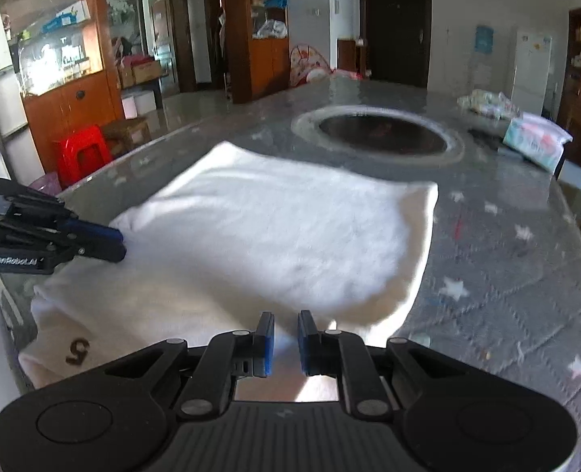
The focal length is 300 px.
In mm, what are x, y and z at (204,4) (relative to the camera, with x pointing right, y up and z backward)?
(-1279, 3553, -3409)

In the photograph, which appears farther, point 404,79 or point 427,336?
point 404,79

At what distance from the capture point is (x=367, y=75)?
3.781 metres

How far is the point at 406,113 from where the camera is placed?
1.974ft

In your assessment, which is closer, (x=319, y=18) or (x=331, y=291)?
(x=331, y=291)

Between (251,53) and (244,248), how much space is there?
340.9 cm

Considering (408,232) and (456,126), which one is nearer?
(408,232)

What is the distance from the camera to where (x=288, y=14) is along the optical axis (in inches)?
121.69

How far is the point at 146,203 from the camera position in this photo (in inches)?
11.28

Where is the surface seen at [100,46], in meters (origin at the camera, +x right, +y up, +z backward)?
(-1.322, 1.353, -1.470)

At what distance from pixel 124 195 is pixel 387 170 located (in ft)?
1.088

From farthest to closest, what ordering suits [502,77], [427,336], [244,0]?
[502,77] → [244,0] → [427,336]

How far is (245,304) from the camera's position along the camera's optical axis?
0.193 metres

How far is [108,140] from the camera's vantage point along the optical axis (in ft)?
5.519

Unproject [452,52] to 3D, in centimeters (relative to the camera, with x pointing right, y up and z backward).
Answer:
(222.5, 253.3, -309.5)

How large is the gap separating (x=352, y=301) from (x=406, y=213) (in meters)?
0.120

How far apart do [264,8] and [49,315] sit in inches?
157.40

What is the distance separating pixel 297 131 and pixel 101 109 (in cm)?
195.8

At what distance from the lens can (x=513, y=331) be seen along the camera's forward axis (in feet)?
0.543

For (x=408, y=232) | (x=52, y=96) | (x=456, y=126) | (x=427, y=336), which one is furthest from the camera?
(x=52, y=96)

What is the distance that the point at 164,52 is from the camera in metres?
3.868

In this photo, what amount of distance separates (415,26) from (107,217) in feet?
15.031

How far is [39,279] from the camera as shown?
21.5 cm
